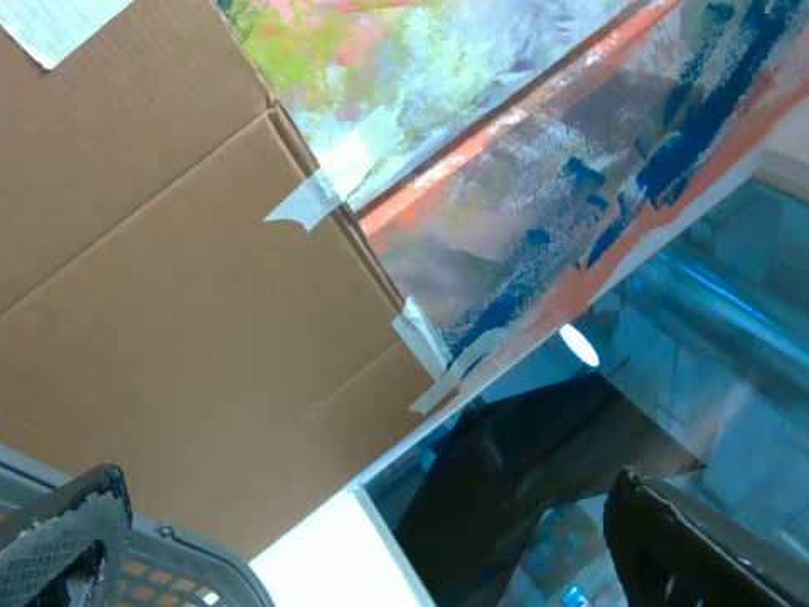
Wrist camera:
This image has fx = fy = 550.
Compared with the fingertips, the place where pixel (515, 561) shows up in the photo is lower.
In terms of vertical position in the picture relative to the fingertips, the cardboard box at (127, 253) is further up.
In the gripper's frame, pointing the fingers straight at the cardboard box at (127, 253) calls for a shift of 21cm to the left and 10cm down.
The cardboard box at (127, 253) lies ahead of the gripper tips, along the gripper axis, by 38cm.
